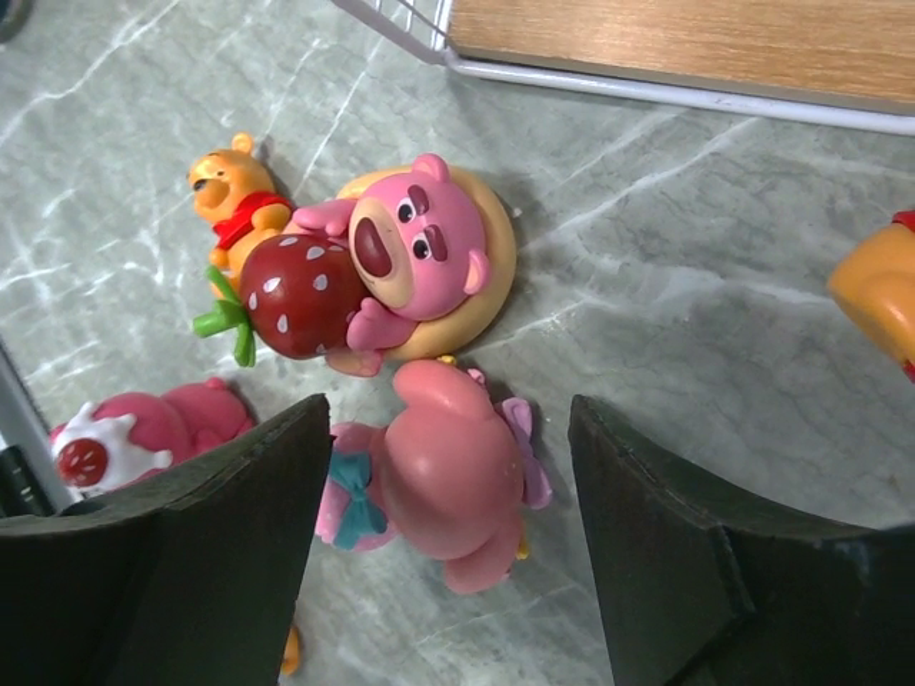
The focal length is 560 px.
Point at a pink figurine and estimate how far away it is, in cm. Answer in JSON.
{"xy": [415, 229], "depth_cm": 12.8}
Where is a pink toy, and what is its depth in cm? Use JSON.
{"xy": [443, 478], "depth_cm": 13.4}
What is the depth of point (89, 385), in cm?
25.3
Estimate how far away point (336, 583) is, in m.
0.199
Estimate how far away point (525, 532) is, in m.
0.163
